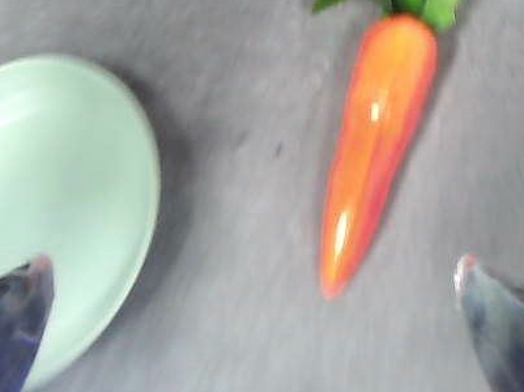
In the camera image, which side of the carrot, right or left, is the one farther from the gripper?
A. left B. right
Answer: B.
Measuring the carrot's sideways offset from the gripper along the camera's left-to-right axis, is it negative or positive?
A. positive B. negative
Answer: A.
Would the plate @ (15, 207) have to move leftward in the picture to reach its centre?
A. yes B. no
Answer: B.
